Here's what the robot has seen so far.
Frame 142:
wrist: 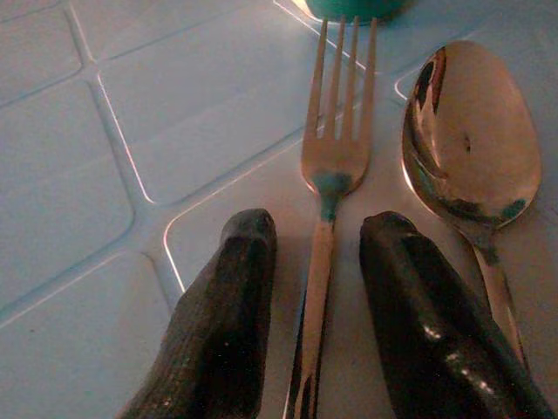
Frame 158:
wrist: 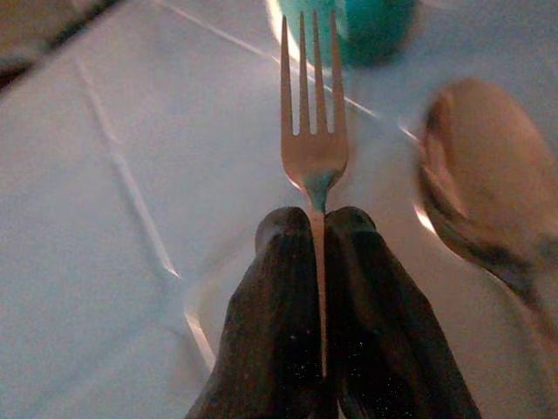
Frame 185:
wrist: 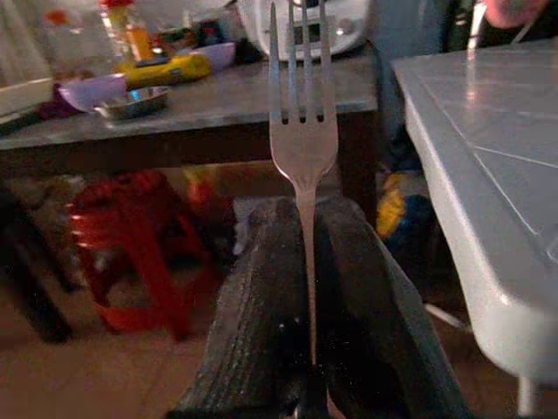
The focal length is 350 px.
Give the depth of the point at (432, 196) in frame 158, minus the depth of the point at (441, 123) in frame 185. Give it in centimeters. -24.8 cm
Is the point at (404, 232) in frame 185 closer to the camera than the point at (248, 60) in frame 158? no
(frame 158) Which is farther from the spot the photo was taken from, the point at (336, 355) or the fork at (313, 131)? the fork at (313, 131)
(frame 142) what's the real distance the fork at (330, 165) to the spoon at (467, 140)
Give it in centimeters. approx. 4.5 cm
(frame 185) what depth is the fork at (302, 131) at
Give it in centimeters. approx. 11.2 cm
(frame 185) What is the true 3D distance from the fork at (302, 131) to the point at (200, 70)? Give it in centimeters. approx. 88.6 cm
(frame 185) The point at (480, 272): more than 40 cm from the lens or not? no
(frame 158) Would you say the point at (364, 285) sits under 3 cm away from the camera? no
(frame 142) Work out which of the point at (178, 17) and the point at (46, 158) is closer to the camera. the point at (46, 158)
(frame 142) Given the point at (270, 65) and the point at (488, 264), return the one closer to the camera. the point at (488, 264)
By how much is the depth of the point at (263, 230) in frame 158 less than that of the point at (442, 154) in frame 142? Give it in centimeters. 2.5 cm
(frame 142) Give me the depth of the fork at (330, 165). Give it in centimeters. approx. 11.9 cm
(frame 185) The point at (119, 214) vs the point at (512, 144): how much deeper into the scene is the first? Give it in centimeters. approx. 61.1 cm
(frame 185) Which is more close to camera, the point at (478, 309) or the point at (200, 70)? the point at (478, 309)
